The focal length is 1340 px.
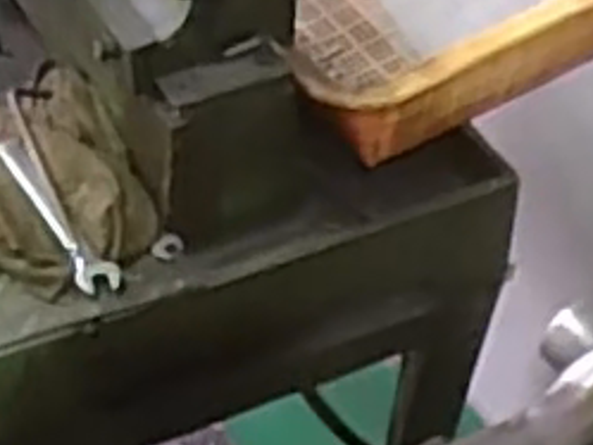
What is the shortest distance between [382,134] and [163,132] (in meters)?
0.153

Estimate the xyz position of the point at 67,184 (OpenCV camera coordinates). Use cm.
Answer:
(-13.8, -2.3, 80.6)

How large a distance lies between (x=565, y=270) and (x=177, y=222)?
629mm

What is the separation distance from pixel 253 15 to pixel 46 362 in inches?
9.21

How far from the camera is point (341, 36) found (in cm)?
97.7

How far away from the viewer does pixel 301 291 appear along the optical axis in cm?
87.6

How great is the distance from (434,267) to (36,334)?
0.920 feet

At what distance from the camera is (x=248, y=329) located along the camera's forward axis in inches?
34.49

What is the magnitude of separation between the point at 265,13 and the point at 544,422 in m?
0.383

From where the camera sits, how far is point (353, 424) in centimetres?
115.5

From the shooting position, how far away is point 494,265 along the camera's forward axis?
910 millimetres

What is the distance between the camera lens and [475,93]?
0.872 m

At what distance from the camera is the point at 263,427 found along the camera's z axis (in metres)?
1.405

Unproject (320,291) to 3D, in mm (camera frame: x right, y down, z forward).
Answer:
(15, 45, 884)

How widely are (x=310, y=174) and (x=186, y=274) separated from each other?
5.26 inches

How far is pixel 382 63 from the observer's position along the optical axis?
0.961 m

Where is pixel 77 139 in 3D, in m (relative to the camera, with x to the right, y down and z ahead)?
(-0.136, -0.052, 0.825)

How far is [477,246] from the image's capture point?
2.955ft
